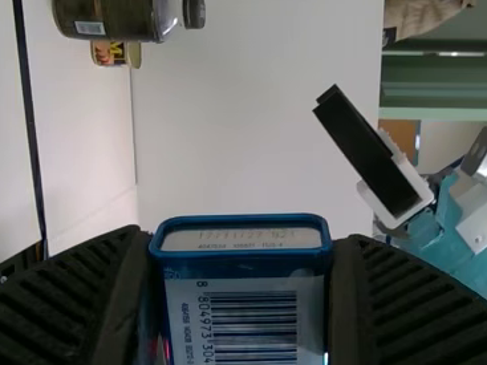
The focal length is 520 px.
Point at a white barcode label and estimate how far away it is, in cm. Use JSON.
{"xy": [92, 28], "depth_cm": 58.6}
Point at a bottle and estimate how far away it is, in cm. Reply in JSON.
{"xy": [125, 11], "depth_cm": 56.9}
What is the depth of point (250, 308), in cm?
11.5
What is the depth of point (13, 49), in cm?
50.7
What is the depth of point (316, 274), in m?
0.112
